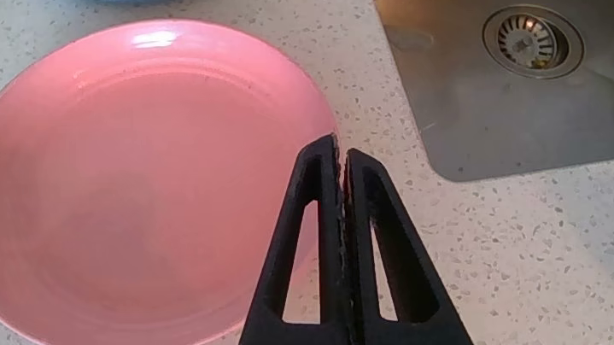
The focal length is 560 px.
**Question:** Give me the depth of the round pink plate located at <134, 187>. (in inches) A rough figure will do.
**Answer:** 12 in or so.

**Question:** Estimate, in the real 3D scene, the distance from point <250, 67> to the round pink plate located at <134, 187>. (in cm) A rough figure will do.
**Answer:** ~10 cm

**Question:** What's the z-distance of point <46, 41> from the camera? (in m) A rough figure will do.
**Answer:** That's 0.35 m.

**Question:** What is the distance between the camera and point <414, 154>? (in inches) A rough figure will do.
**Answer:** It's roughly 12 in from the lens.

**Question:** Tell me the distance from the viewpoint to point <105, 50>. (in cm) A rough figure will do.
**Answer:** That's 34 cm.

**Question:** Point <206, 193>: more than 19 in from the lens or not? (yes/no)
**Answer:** no

